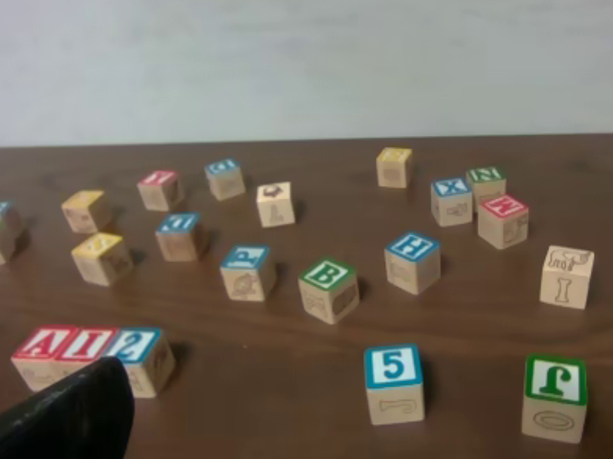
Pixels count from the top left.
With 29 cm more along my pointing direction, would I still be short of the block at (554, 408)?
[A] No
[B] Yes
A
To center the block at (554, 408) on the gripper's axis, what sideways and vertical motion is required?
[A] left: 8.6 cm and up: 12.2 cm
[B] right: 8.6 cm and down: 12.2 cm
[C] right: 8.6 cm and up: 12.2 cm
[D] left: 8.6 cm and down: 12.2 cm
B
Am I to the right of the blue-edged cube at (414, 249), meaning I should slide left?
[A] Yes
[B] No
B
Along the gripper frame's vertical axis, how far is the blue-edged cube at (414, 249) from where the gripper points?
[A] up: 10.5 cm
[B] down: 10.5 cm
B
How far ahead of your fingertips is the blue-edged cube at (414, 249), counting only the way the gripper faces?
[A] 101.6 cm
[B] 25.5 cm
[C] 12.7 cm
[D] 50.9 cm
B
